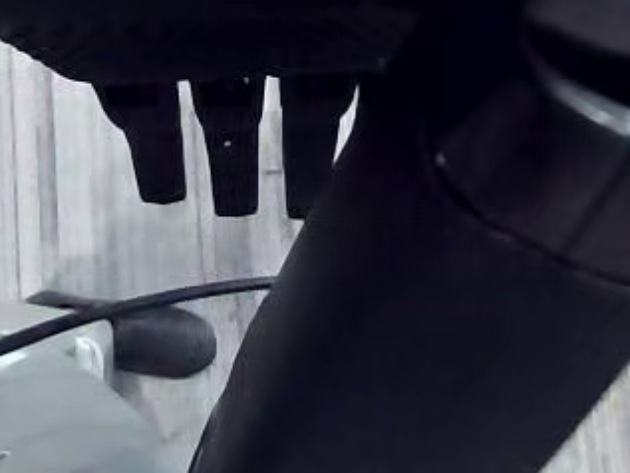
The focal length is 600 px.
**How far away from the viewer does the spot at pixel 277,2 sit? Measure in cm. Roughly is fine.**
6 cm

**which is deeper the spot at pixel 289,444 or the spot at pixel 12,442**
the spot at pixel 12,442

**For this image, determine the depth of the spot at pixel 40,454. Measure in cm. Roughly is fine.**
14 cm

